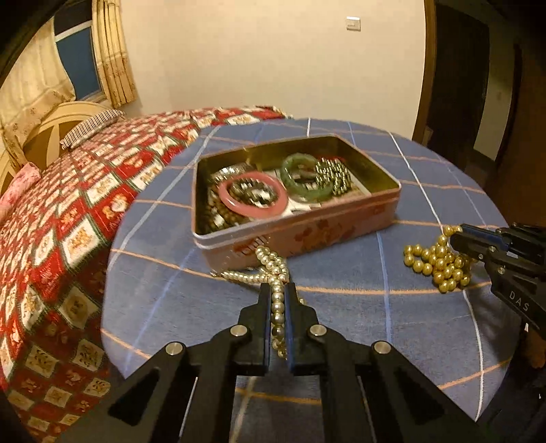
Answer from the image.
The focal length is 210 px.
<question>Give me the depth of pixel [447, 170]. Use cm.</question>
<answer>around 27.9 centimetres</answer>
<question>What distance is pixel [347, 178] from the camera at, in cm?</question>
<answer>around 24.2 centimetres</answer>
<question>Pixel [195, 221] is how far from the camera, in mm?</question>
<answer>around 164 millimetres</answer>
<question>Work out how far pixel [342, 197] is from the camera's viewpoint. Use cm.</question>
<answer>around 24.4 centimetres</answer>
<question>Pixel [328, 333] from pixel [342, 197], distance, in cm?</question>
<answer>around 19.7 centimetres</answer>
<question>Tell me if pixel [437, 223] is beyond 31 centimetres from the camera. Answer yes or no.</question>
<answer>no</answer>
